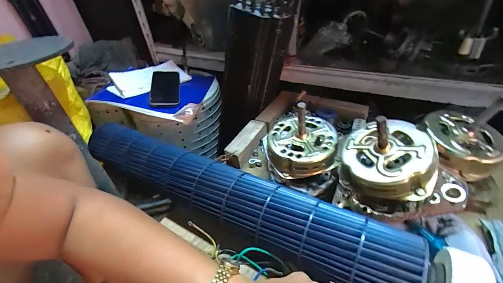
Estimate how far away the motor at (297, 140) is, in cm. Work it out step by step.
Edges: (274, 168), (329, 122)
Physical size across the line of sight ≈ 11.2 cm
Size in the image = sqrt((329 - 274)^2 + (168 - 122)^2) = 72 px
Focal length ≈ 240 px
Depth = focal length * physical size / size in the image = 240 * 11.2 / 72 = 37.3 cm
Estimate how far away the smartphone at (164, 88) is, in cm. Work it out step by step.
Edges: (164, 71), (164, 106)
Physical size across the line of sight ≈ 10.2 cm
Size in the image = 106 - 71 = 35 px
Depth = focal length * physical size / size in the image = 240 * 10.2 / 35 = 69.9 cm
